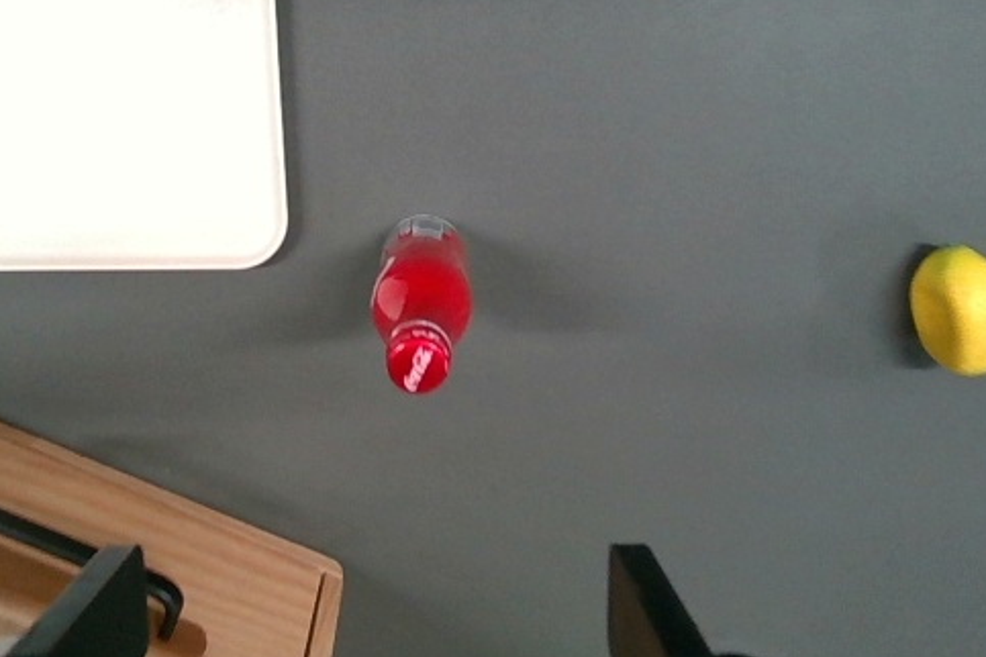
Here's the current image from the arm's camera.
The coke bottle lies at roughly 14.7 inches from the camera.
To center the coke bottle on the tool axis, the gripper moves 0.4 inches right and 0.7 inches up.
